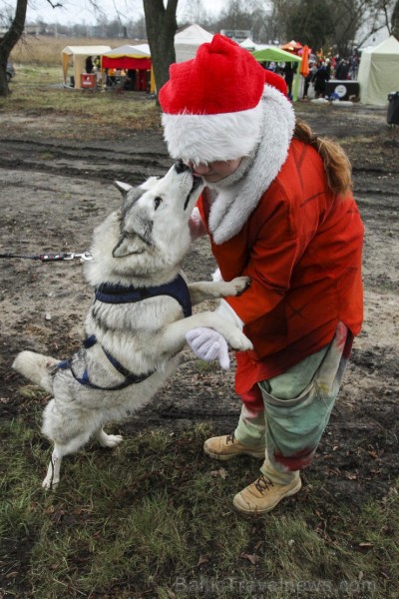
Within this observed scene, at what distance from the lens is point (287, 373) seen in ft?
7.67

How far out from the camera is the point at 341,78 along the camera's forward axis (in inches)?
1208

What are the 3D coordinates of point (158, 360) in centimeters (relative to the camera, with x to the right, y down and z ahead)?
(-23, 33, 252)

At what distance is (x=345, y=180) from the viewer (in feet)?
6.39

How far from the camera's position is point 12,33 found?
2225 cm

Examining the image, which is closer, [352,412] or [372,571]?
[372,571]

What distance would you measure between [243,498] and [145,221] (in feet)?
5.66

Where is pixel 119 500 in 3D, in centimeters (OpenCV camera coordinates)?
(-49, 123, 284)

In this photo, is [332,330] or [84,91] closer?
[332,330]

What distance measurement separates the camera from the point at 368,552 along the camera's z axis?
2516 mm

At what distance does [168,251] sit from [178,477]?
5.00 ft

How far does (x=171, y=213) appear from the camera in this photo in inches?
92.7

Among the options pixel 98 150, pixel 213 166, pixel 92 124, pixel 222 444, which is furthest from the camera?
pixel 92 124

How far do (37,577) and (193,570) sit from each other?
32.2 inches

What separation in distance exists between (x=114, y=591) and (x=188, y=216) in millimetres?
1959

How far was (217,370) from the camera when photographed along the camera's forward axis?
12.9ft

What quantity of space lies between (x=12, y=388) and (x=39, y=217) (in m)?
4.13

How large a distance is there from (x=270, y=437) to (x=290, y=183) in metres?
1.42

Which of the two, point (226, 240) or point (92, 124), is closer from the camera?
point (226, 240)

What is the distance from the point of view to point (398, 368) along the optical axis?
12.9 ft

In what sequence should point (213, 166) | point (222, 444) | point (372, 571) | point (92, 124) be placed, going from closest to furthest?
point (213, 166) < point (372, 571) < point (222, 444) < point (92, 124)

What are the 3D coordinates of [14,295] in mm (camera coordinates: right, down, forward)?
(-2017, -49, 5059)

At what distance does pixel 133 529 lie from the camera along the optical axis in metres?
2.64
